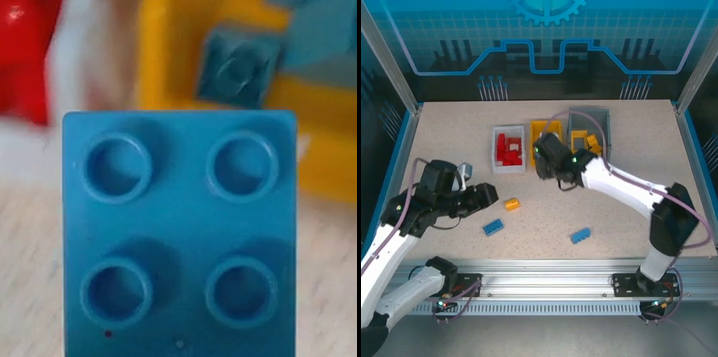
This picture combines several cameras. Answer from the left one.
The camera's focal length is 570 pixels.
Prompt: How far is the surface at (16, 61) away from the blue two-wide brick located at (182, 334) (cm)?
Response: 20.9 centimetres

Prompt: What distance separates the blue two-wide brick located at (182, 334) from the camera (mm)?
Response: 73 millimetres

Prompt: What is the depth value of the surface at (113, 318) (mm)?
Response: 72 millimetres

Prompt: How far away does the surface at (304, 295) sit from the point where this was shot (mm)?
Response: 248 millimetres

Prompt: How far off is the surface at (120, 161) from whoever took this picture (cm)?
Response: 7.5 centimetres

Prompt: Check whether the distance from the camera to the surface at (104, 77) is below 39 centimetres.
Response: yes

